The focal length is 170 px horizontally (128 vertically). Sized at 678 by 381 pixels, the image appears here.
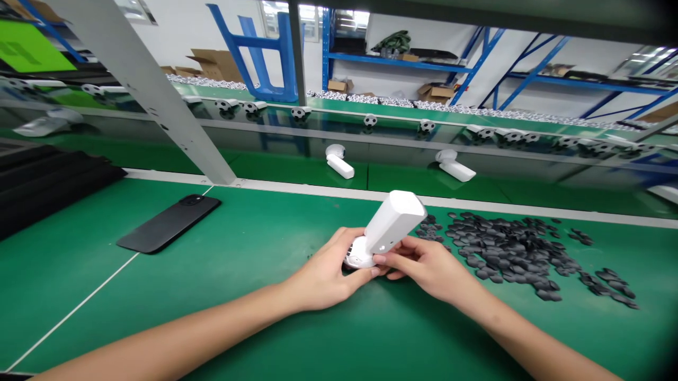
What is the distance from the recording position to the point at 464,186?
0.525m

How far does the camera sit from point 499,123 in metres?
1.814

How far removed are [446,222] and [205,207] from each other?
51.3 cm

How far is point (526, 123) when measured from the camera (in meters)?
1.768

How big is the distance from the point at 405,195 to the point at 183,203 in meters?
0.423

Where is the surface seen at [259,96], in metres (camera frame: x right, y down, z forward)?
(-0.481, -0.730, 0.943)

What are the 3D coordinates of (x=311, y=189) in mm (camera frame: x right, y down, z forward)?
(-75, -8, 382)

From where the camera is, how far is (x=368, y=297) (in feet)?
0.805

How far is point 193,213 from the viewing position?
319mm

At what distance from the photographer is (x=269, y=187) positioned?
38.6 centimetres

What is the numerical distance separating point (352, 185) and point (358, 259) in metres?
0.279

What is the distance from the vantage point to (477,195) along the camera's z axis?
474 millimetres

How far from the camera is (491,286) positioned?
0.276 metres

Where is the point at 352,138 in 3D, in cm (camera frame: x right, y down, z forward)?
(4.4, -36.1, 82.9)

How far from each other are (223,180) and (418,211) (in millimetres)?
415

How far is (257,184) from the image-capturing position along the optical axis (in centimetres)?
39.7

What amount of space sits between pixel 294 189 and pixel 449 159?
49.1cm
